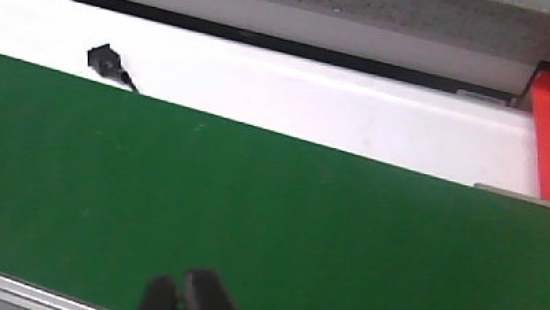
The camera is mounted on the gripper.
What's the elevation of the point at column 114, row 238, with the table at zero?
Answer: It's 6.9 centimetres up.
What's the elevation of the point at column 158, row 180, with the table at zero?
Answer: It's 7.0 centimetres up.
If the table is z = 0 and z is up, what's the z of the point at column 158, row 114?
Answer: Its height is 7.0 centimetres.
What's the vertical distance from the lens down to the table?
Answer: The camera is at 34.5 centimetres.
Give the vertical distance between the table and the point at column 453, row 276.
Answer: Its height is 6.8 centimetres.
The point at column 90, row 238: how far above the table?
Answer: Its height is 7.0 centimetres.
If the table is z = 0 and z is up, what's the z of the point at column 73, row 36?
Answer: It's 0.0 centimetres up.
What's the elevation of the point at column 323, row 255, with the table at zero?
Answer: Its height is 6.8 centimetres.
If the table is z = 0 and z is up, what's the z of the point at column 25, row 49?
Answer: It's 0.0 centimetres up.
